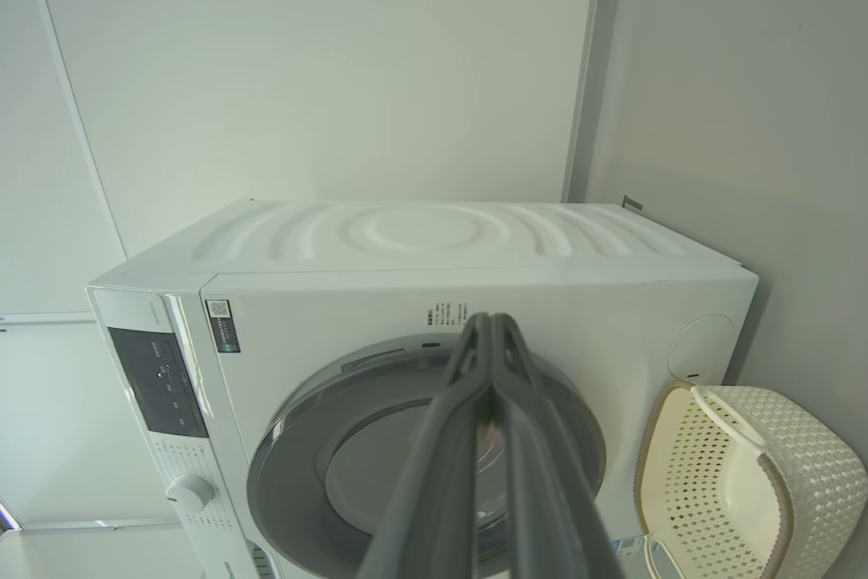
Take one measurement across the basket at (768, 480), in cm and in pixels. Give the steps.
True size ≈ 26.7 cm
Opposite edges: (636, 480), (867, 480)
Size in pixels = 867 − 636 = 231 px
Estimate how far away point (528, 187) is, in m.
0.977
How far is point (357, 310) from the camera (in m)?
0.412
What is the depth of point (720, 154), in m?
0.601
